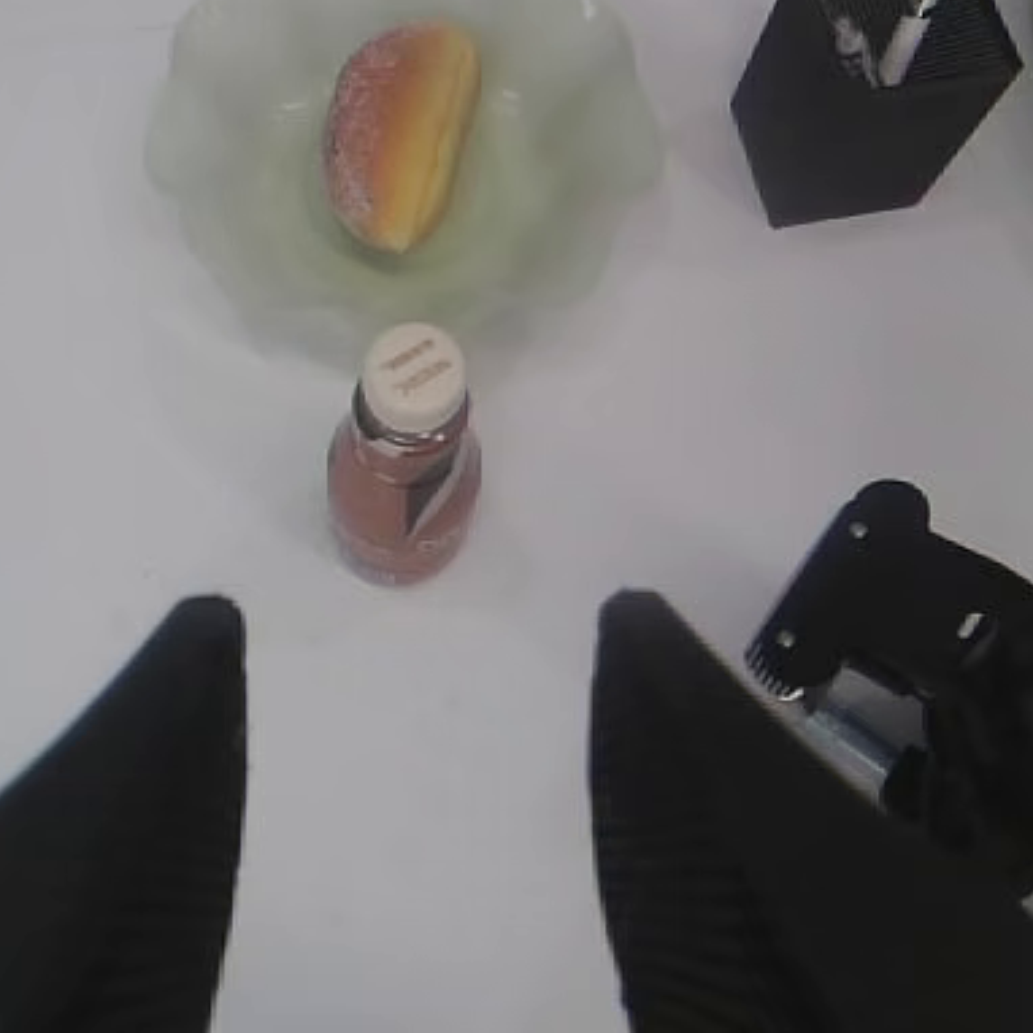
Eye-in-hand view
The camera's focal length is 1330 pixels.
Q: In the picture, would the plate @ (x=561, y=152) be moved right or left to get to the bread?
A: left
Q: To reach the black pen holder @ (x=842, y=147), does the plate @ (x=561, y=152) need to go left or right, judging by the image?
A: right
Q: Is the bread less than 0.98 inches wide from edge to edge?
A: no
